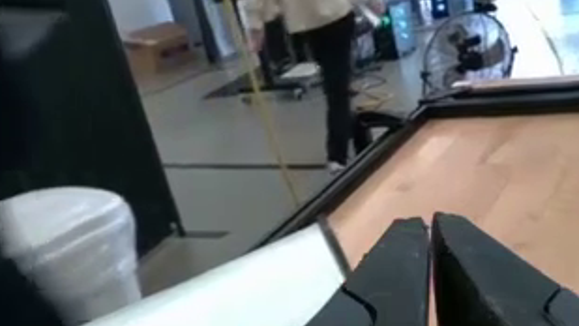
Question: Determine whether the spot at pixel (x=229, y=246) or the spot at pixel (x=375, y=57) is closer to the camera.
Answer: Going with the spot at pixel (x=229, y=246).

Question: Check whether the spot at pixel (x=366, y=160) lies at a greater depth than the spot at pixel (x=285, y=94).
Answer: No.

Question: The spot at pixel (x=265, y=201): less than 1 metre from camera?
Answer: No.

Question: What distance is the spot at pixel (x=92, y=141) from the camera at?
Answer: I'd say 2.35 metres.

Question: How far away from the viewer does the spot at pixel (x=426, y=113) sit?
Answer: Roughly 0.79 metres.

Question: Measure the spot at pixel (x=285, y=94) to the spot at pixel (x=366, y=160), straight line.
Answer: Around 3.92 metres.

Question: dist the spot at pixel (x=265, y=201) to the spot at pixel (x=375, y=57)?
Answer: Just about 2.22 metres.

